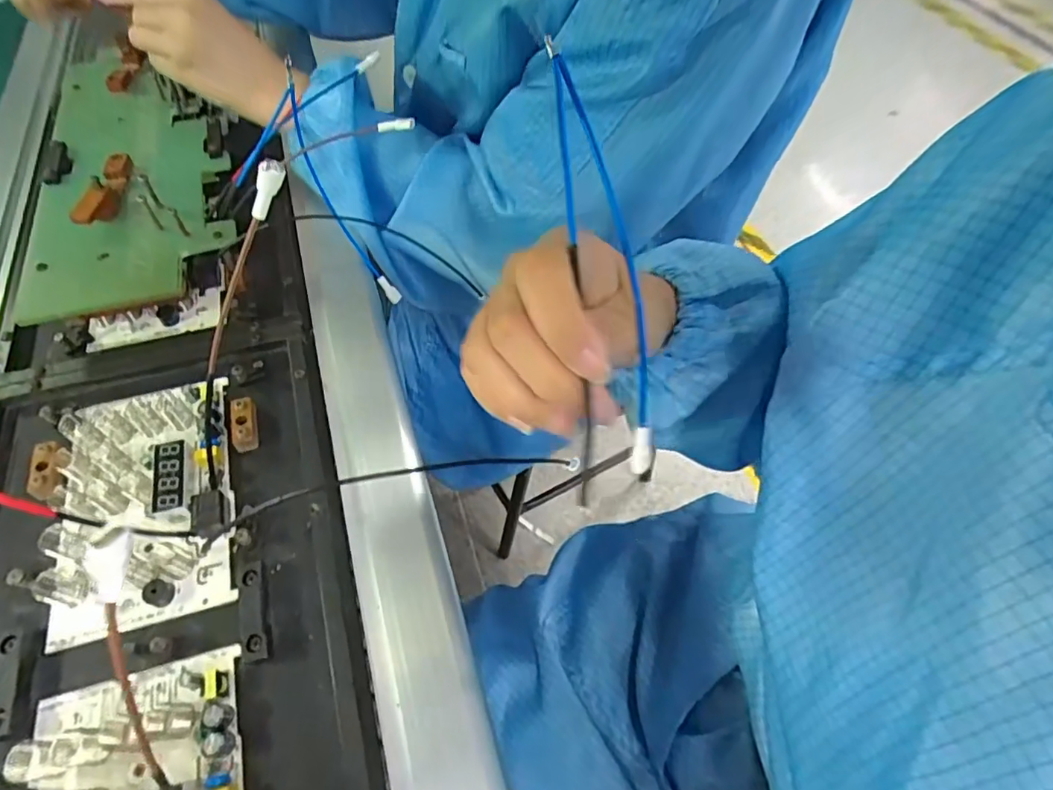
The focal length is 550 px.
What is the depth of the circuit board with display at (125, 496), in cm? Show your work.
Endpoints: (141, 394), (141, 629)
Real size ≈ 12.9 cm
Apparent size = 629 − 394 = 235 px
Distance from the camera = focal length × real size / apparent size = 550 × 12.9 / 235 = 30.2 cm
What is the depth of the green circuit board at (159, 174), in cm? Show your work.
Endpoints: (112, 44), (112, 312)
Real size ≈ 20.8 cm
Apparent size = 312 − 44 = 268 px
Distance from the camera = focal length × real size / apparent size = 550 × 20.8 / 268 = 42.7 cm
